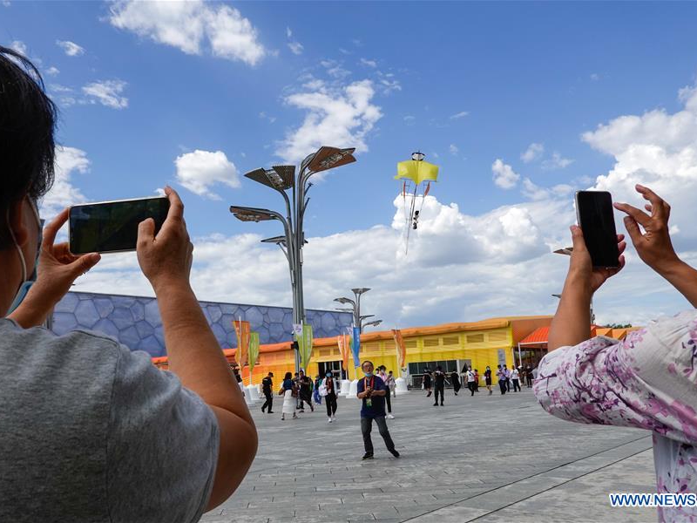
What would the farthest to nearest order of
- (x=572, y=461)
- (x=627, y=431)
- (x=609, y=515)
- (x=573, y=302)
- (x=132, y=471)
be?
(x=627, y=431) > (x=572, y=461) > (x=609, y=515) > (x=573, y=302) > (x=132, y=471)

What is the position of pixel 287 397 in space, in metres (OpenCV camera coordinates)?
(-2.02, 4.52, 18.85)

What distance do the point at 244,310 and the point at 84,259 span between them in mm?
74616

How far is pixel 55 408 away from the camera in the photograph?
77cm

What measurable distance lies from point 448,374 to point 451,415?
2008 centimetres

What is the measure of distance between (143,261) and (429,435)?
11399 mm

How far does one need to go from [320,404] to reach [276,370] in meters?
18.5

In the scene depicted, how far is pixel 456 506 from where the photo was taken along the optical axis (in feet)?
17.9

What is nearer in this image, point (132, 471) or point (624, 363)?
point (132, 471)

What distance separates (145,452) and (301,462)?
8802 millimetres

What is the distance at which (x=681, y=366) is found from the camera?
1150mm

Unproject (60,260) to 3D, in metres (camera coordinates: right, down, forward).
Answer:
(-0.76, 0.00, 1.49)

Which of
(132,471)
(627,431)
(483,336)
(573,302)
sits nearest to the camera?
(132,471)

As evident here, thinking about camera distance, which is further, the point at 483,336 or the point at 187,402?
the point at 483,336

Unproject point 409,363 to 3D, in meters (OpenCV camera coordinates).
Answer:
(4.34, 7.23, 39.80)

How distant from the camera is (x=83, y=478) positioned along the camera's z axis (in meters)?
0.77

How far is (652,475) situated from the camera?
6470 millimetres

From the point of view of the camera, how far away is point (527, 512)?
16.8 ft

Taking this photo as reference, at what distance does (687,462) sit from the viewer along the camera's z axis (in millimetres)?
1266

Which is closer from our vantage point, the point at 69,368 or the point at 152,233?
the point at 69,368

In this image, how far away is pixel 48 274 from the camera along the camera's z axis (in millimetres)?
1419

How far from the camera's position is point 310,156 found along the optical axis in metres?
22.3

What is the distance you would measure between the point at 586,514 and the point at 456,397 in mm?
22288
